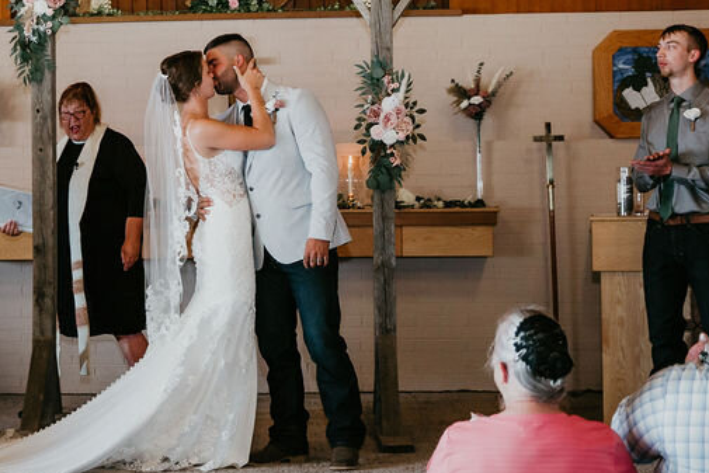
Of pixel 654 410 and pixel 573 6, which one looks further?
pixel 573 6

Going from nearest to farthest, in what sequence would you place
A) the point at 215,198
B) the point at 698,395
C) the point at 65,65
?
1. the point at 698,395
2. the point at 215,198
3. the point at 65,65

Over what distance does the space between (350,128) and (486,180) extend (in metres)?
0.88

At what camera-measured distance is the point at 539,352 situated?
2859mm

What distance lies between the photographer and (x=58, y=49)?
7.49 meters

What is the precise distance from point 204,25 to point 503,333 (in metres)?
4.93

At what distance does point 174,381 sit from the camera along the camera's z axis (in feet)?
15.7

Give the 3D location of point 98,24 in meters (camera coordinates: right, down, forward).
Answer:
(-1.56, -1.30, 7.47)

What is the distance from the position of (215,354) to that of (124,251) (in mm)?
1199

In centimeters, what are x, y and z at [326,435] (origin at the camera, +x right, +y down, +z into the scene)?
(-13, 86, 547)

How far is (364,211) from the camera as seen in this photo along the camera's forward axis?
708 centimetres

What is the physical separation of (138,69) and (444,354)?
2.53m

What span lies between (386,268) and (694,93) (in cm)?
145

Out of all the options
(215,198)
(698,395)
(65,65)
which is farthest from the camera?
(65,65)

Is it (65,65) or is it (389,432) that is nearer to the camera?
(389,432)

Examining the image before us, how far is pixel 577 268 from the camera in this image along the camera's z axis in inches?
305

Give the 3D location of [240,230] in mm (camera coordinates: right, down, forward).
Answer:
(-449, -22, 4928)

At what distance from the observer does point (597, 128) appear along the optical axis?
7698mm

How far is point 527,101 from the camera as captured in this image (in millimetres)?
7679

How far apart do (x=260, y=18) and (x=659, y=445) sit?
16.7 ft

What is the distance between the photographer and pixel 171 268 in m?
5.03

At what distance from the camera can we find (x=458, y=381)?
7653 mm

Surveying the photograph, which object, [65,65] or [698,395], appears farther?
[65,65]
